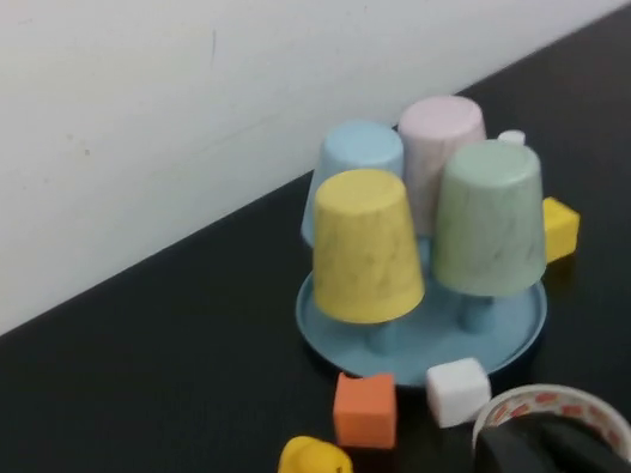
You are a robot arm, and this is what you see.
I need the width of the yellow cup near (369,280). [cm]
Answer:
Maybe 6.9 cm.
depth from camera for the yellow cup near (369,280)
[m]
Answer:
It's about 0.497 m away.
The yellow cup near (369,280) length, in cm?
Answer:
close to 10.6 cm
